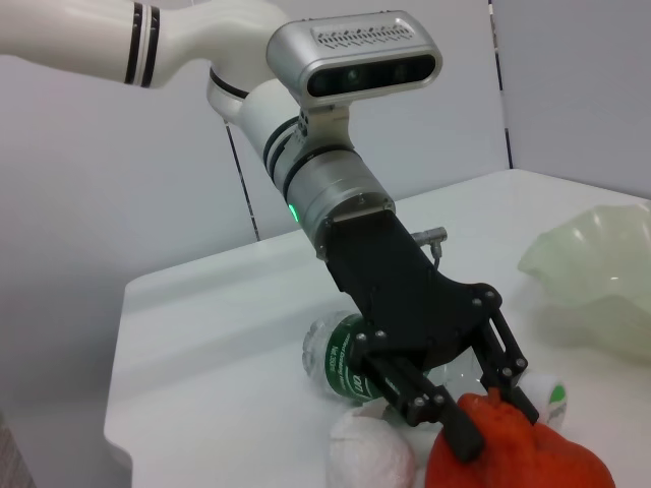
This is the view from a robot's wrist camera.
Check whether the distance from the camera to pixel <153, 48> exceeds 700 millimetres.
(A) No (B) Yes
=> (A) No
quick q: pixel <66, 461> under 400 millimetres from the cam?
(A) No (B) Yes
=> (A) No
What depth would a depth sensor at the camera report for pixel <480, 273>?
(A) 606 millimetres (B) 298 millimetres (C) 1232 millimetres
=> (A) 606 millimetres
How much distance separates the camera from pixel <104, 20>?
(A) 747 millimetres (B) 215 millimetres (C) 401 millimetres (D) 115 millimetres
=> (C) 401 millimetres
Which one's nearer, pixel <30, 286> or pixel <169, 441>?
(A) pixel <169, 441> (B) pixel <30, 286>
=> (A) pixel <169, 441>
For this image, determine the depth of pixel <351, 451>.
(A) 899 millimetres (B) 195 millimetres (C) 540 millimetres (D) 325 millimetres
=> (D) 325 millimetres
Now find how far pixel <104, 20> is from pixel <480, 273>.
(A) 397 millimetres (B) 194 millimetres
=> (A) 397 millimetres
